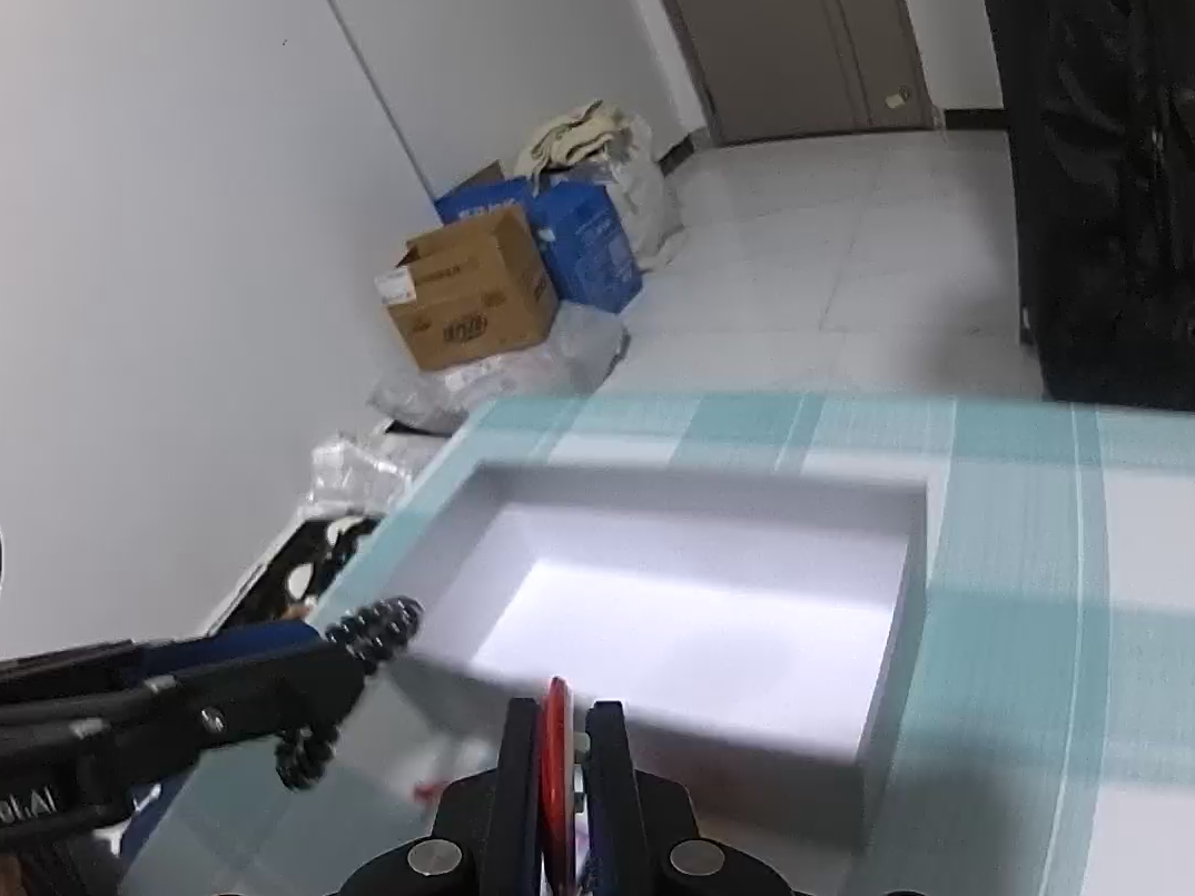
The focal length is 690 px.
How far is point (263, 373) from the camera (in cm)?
107.5
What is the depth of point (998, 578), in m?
0.221
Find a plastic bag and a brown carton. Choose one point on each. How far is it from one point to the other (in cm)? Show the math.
Plastic bag: pixel (583, 344), depth: about 122.0 cm
Brown carton: pixel (466, 294), depth: about 113.7 cm
Gap in the image plane: about 21.7 cm
Depth gap = 122.0 - 113.7 = 8.3 cm
Distance = sqrt(gap in the image plane^2 + depth gap^2) = sqrt(21.7^2 + 8.3^2) = 23.2 cm
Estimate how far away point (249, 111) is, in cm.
93.5
